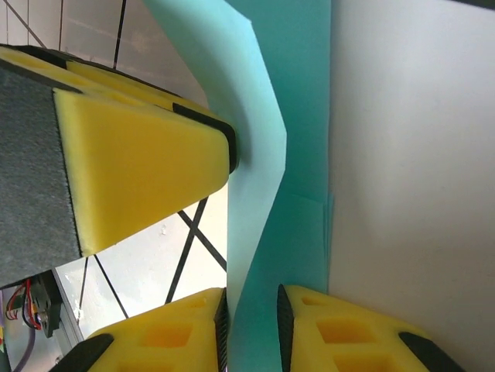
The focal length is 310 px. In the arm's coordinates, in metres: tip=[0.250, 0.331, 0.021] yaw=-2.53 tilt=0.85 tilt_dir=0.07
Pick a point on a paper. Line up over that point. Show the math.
Paper: pixel (302, 116)
Spot straight below the gripper: (260, 299)
Error right in the image ≈ 0.015 m
Error up in the image ≈ 0.054 m
Image right, in the arm's axes = (cos(yaw), sin(yaw)) = (cos(-2.53), sin(-2.53)) = (-0.819, -0.574)
Image up, in the arm's axes = (-sin(yaw), cos(yaw)) = (0.574, -0.819)
Move = error right · image right + error up · image up = 0.015 · (-0.819, -0.574) + 0.054 · (0.574, -0.819) = (0.019, -0.053) m
Target = tip + move = (0.250, 0.331) + (0.019, -0.053) = (0.269, 0.278) m
Length of the move = √(0.019² + (-0.053)²) = 0.056 m
Lined up to begin with (within 0.02 m)? 0.056 ≥ 0.02, so no
